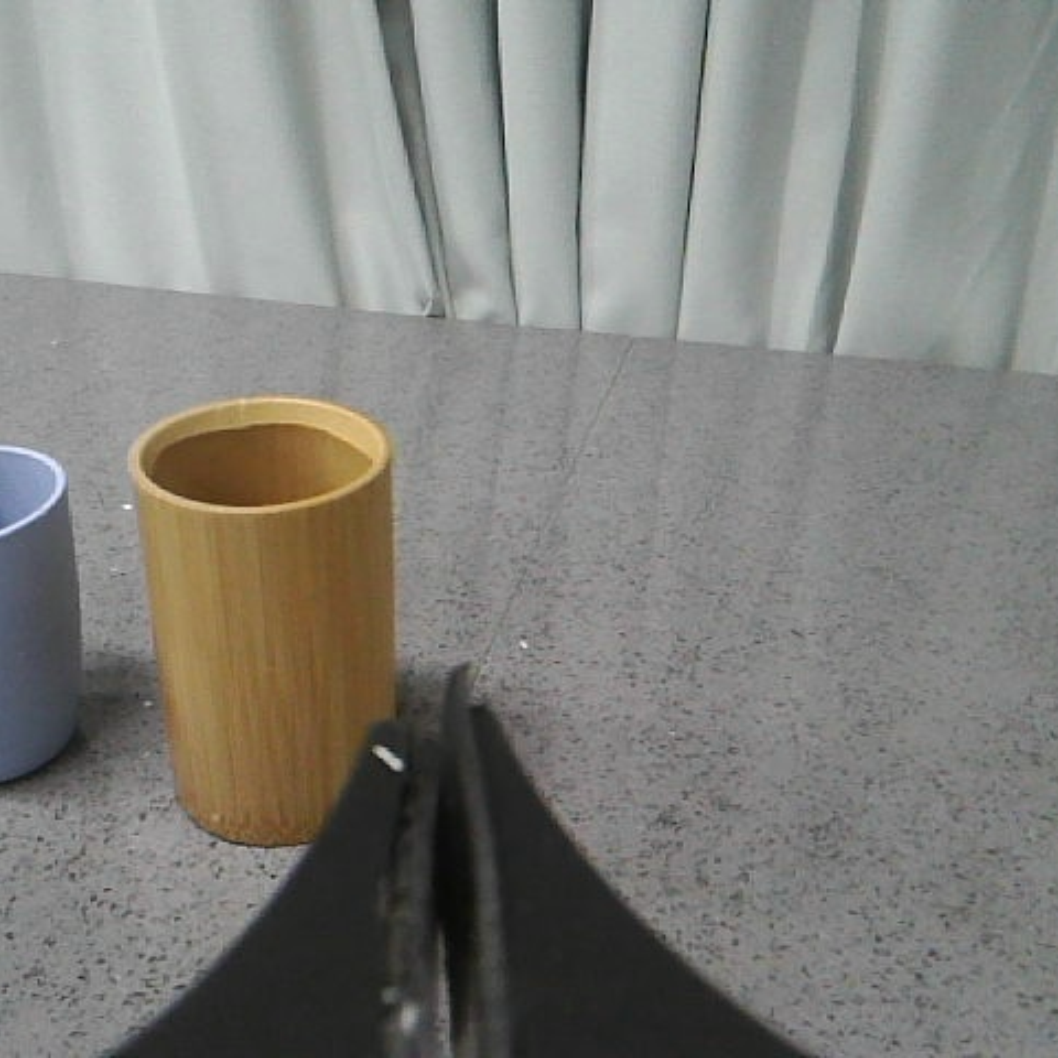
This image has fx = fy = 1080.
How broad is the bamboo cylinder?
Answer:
7.7 centimeters
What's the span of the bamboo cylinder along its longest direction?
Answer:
15.0 centimeters
